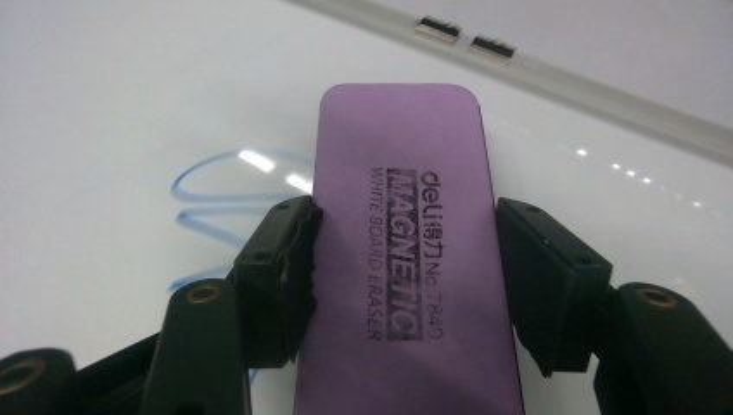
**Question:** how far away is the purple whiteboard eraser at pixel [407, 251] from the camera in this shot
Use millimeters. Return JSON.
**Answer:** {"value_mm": 84}

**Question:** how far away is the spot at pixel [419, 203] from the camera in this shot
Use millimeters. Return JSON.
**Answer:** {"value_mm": 89}

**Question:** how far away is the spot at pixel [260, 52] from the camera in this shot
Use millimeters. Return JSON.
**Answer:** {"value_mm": 165}

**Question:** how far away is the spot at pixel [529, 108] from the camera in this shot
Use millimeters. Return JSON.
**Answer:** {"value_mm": 152}

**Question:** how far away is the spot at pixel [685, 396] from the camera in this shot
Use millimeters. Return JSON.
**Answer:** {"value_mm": 46}

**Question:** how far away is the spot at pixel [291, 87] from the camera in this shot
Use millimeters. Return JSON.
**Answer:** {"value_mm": 157}

